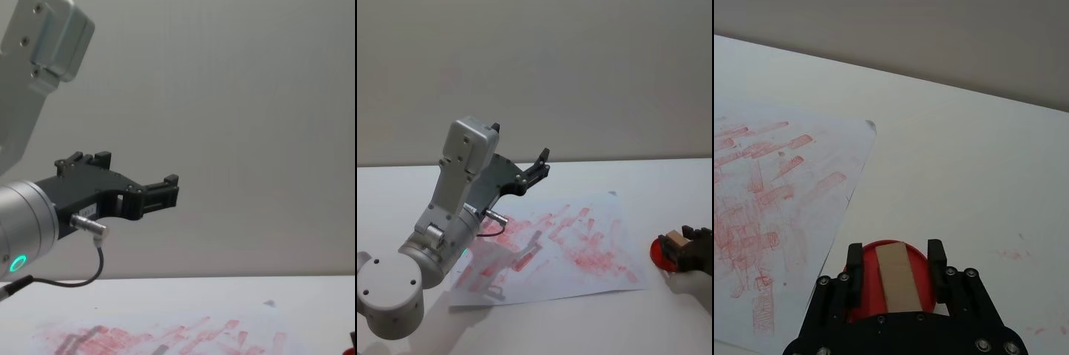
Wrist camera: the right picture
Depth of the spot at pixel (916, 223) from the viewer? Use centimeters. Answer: 22.8 cm
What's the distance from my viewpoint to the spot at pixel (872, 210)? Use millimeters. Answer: 232 mm
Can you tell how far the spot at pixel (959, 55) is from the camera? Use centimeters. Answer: 31.0 cm
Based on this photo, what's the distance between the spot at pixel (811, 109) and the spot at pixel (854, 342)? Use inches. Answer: 9.6 in
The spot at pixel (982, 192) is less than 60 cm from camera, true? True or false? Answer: True
